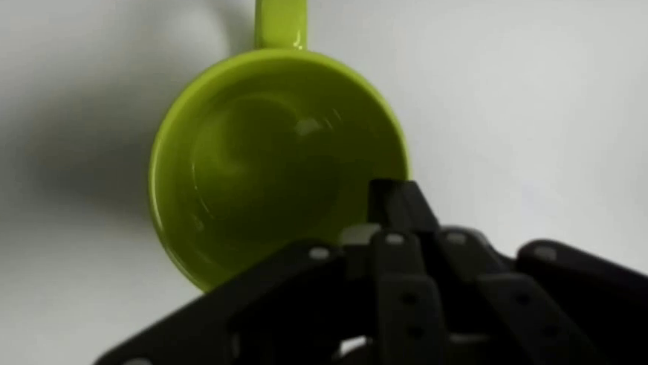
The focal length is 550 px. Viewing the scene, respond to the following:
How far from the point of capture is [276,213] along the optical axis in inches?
9.78

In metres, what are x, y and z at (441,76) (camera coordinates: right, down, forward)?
(0.058, -0.053, 0.273)

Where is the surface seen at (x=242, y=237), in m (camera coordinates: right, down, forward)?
(-0.036, 0.024, 0.242)

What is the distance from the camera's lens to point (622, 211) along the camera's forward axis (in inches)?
11.58

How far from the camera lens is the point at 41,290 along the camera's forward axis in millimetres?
256

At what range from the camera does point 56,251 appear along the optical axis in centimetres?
25.6

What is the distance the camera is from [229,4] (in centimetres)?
25.5

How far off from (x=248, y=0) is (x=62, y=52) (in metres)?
0.090

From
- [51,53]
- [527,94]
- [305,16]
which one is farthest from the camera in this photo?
[527,94]

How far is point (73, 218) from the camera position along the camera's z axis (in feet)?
0.837

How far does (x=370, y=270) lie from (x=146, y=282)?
177 mm

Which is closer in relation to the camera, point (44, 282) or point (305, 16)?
point (305, 16)

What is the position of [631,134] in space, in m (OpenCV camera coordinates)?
(0.159, -0.025, 0.290)

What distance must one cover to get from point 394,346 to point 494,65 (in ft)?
0.722

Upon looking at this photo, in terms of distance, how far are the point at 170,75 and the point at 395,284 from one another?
0.187 m

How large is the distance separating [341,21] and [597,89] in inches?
5.40

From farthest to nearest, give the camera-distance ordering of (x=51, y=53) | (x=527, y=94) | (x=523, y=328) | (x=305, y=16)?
(x=527, y=94) > (x=51, y=53) > (x=305, y=16) > (x=523, y=328)

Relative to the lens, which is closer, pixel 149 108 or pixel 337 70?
pixel 337 70

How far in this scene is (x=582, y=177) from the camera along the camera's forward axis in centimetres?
28.9

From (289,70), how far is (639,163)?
0.673ft

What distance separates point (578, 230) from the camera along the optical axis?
292mm

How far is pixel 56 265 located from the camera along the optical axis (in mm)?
256

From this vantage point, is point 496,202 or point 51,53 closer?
point 51,53
